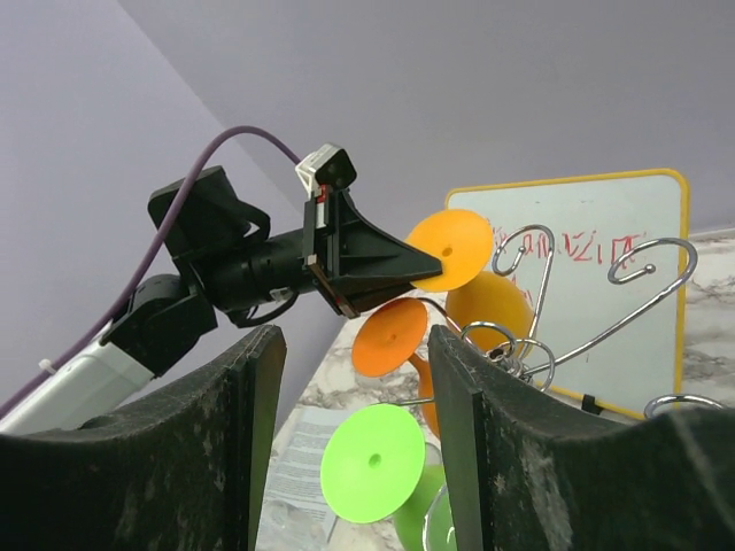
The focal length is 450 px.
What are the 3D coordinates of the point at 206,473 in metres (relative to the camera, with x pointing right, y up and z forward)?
(-0.030, -0.035, 0.081)

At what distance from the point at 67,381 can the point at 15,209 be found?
488 mm

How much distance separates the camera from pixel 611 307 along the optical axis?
1.708 feet

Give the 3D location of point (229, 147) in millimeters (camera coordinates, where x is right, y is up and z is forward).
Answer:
(-308, 285, 973)

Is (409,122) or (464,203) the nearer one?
(464,203)

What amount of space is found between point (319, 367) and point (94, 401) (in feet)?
2.157

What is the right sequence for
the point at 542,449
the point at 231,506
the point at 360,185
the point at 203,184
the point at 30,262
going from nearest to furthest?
the point at 542,449, the point at 231,506, the point at 203,184, the point at 30,262, the point at 360,185

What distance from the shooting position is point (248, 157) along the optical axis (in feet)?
3.304

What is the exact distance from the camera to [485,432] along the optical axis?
0.075 metres

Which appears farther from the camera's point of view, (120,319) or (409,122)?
(409,122)

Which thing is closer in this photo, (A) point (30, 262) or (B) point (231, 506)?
(B) point (231, 506)

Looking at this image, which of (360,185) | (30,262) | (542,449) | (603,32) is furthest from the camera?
(360,185)

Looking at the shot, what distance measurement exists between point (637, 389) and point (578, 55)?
42.6 cm

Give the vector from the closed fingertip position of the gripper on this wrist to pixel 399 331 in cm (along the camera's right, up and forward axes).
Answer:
(2.8, -2.2, 21.1)

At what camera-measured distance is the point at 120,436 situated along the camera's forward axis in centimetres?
5.9

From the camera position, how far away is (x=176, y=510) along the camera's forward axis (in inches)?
2.73

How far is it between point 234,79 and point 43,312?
20.87 inches

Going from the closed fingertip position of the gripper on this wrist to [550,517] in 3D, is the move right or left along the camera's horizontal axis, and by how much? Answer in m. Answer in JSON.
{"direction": "right", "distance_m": 0.028}

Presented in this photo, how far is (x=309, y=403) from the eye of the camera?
3.067ft

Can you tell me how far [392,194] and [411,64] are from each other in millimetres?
278

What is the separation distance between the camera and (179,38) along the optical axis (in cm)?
84.1

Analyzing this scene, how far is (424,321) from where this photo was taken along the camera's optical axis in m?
0.341

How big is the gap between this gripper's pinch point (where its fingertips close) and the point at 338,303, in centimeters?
22.2

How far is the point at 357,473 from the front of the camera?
11.11 inches

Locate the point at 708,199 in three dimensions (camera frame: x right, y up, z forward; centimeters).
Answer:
(49.2, 11.7, 65.0)

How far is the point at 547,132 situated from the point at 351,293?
0.488 meters

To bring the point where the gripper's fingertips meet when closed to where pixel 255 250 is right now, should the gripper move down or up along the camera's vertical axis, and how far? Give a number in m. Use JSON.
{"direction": "up", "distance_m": 0.044}
